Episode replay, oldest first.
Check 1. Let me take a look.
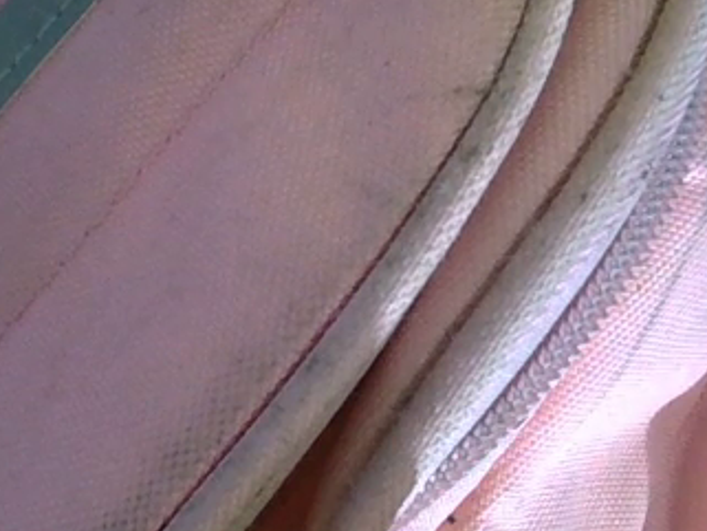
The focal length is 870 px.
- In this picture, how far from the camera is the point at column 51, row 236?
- 0.094 m
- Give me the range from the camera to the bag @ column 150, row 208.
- 0.090 m
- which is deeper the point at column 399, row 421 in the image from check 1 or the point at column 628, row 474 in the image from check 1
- the point at column 628, row 474 in the image from check 1
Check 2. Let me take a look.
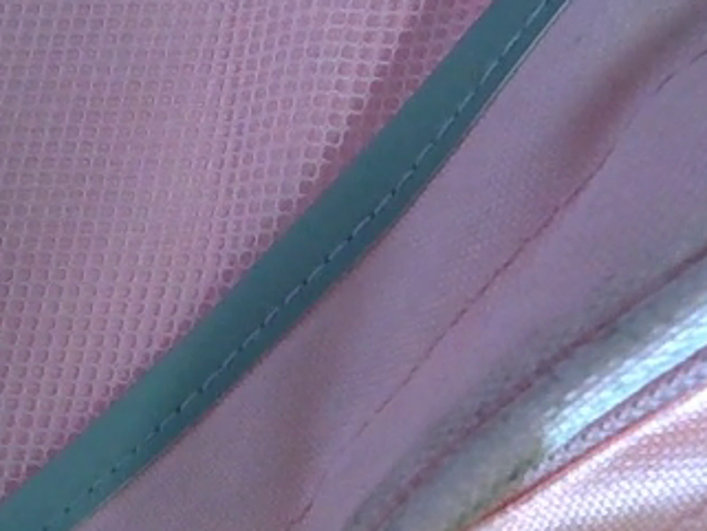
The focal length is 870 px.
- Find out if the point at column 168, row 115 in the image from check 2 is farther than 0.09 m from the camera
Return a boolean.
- true
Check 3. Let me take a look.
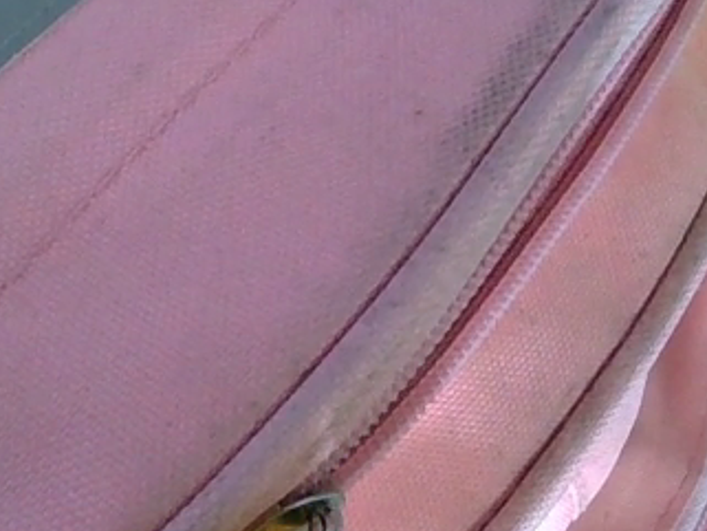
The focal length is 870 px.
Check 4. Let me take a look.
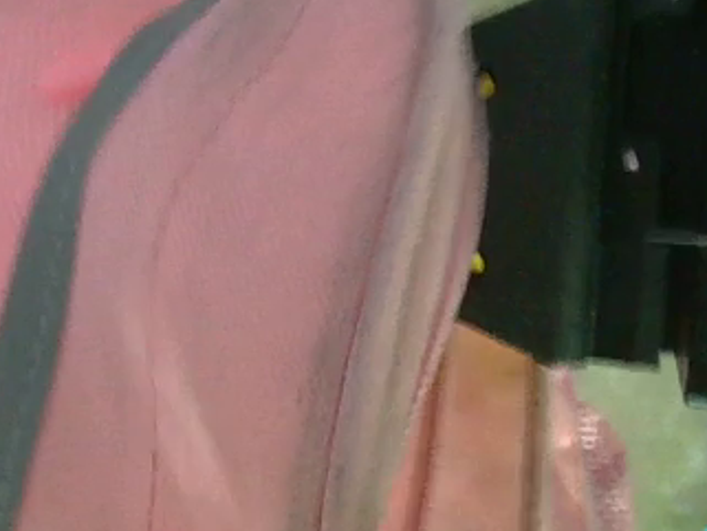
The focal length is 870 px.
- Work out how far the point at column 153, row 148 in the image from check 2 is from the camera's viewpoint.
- 0.119 m
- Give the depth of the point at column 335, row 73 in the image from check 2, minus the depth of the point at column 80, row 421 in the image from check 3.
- 0.031 m
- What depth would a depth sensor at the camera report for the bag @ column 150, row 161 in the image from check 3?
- 0.098 m
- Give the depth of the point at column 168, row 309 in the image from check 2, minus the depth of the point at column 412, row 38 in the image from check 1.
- 0.030 m
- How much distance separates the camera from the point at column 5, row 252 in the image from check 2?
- 0.115 m
